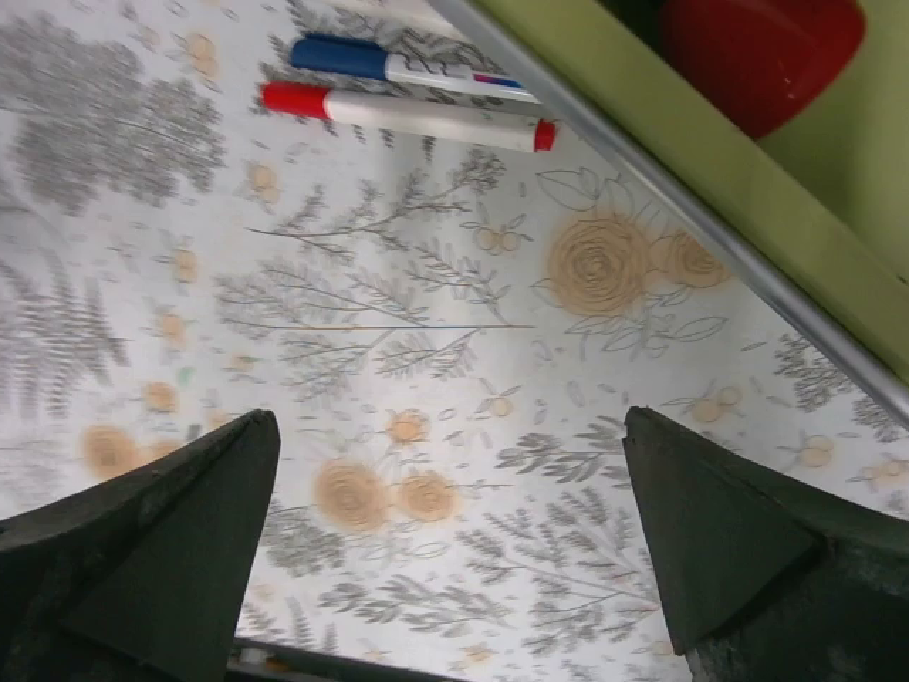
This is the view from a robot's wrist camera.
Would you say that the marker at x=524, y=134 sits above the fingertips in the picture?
Yes.
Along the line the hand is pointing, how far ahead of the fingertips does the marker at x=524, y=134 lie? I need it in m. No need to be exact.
Around 0.13 metres.
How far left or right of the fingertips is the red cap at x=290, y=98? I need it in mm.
67 millimetres left.
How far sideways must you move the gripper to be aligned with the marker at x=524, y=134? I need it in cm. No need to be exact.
3 centimetres right.
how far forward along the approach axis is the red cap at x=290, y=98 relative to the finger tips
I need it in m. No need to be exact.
Around 0.16 metres.
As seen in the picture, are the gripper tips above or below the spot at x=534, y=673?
Above.
